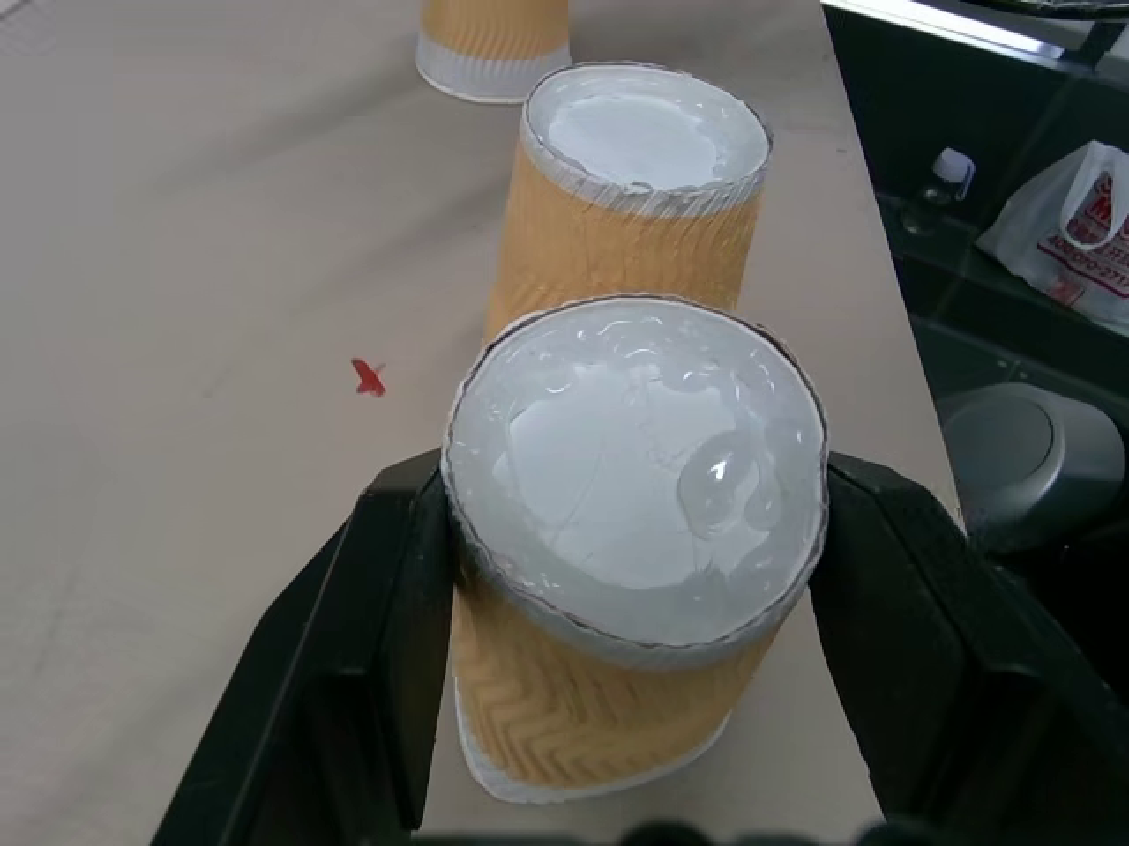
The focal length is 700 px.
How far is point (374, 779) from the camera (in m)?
0.066
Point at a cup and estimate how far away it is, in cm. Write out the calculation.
Location: (484, 51)
Endpoints: (417, 51), (568, 51)
Size in pixels = 568 - 417 = 151 px
Actual size ≈ 6.4 cm
Depth = focal length * actual size / size in pixels = 700 * 6.4 / 151 = 29.7 cm
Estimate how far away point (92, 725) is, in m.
0.132
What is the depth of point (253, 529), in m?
0.160
